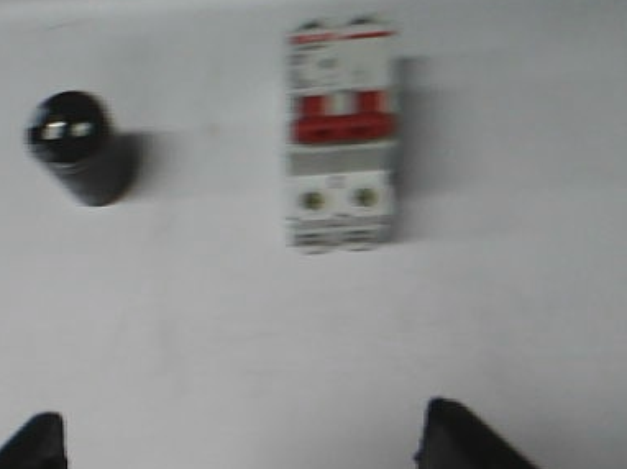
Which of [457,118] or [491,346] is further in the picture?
[457,118]

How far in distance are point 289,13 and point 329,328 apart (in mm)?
135

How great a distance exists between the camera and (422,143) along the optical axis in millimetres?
331

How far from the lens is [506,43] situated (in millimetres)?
344

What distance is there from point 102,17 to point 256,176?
101 mm

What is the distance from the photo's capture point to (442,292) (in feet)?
1.032

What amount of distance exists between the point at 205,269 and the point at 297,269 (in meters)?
0.036

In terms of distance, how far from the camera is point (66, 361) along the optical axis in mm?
307

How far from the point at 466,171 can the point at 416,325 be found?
6.6cm

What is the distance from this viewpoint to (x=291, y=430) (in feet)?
0.984

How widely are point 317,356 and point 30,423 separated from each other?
207mm

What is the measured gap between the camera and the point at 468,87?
0.338 meters

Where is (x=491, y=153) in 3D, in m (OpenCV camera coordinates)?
(0.070, -0.032, 0.330)

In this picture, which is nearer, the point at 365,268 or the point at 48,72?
the point at 365,268

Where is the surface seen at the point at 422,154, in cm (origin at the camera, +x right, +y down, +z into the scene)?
(4.3, -3.2, 33.0)

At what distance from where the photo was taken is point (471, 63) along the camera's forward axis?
34.1 centimetres

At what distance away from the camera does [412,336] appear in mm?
310

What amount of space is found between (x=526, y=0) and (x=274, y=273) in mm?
155

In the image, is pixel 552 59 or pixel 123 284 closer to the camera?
pixel 123 284

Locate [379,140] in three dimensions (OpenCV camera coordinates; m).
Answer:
(0.021, -0.030, 0.259)

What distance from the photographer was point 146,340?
0.309 meters
